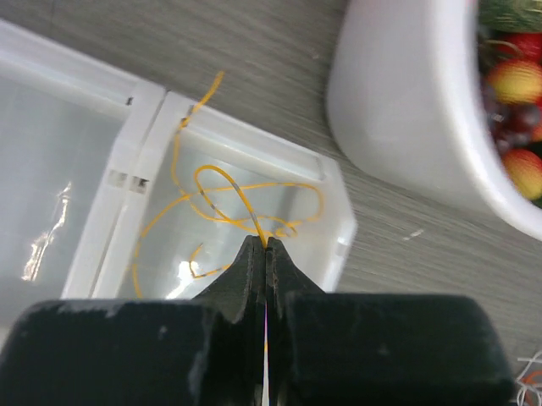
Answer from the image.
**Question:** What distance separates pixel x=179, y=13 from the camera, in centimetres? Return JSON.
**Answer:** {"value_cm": 22.0}

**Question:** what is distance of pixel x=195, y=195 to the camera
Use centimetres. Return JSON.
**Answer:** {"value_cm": 23.2}

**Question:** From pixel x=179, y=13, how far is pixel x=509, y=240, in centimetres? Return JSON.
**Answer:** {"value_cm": 36.6}

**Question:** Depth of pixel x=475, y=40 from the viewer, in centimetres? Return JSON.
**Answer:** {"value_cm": 27.6}

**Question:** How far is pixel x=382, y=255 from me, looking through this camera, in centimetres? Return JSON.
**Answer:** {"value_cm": 29.0}

